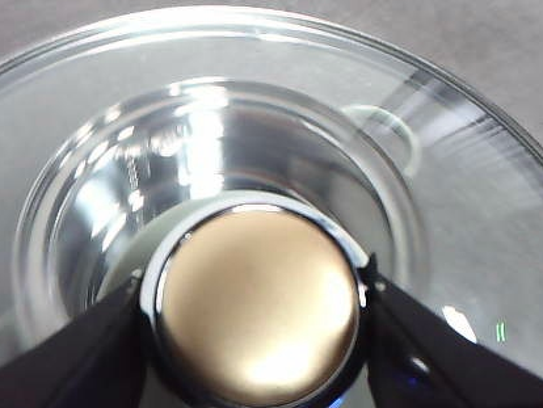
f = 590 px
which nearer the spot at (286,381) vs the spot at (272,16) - the spot at (286,381)
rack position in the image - no rack visible
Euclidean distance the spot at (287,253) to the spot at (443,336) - 1.2 inches
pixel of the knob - (257,323)
